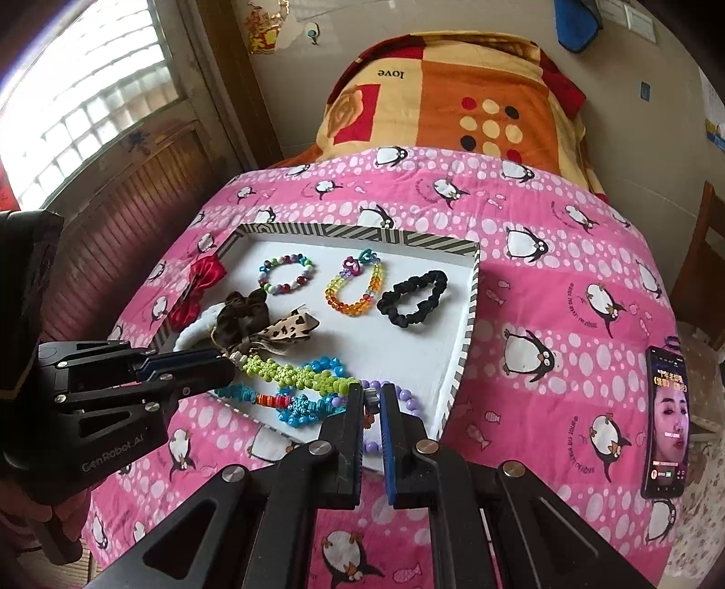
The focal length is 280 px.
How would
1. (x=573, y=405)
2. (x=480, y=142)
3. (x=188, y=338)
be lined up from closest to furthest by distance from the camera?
(x=573, y=405) < (x=188, y=338) < (x=480, y=142)

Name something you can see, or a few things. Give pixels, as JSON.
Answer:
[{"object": "phone", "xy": [665, 417]}]

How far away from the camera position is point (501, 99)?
0.333m

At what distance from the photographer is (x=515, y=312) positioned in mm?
244

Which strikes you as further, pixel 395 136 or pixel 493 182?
pixel 395 136

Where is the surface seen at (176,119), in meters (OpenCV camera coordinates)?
(-0.462, -0.494, 0.429)

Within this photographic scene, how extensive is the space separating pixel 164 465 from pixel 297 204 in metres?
0.405

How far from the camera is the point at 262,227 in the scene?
35.7cm

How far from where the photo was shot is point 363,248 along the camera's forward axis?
32.3cm

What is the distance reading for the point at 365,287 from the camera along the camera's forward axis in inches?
11.56

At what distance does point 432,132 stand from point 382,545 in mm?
539

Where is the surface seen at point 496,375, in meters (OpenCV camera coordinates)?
(0.111, 0.046, 0.215)

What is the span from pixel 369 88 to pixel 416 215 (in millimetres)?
341

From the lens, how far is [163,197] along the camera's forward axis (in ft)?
1.638

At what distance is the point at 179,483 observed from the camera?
198 mm

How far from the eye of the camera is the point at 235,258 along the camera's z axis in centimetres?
36.6

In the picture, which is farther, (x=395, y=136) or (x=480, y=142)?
(x=395, y=136)

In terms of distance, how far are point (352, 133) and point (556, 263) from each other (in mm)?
407
